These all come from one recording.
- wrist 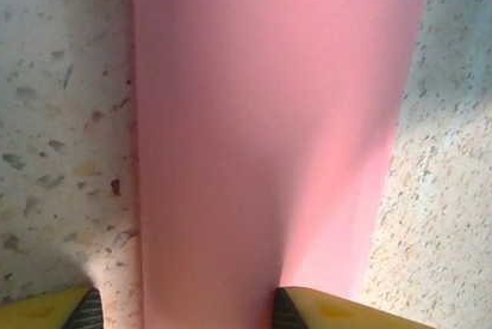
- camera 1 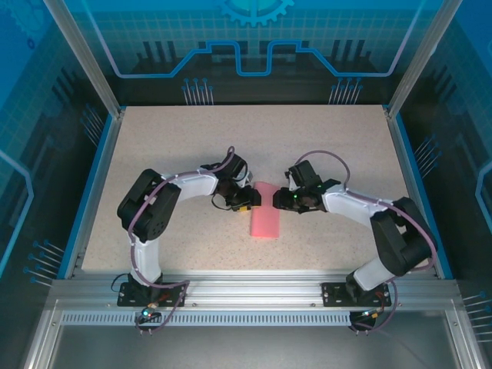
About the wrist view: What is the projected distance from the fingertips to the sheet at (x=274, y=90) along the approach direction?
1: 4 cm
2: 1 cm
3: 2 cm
3
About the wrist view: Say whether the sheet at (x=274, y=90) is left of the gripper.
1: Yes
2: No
2
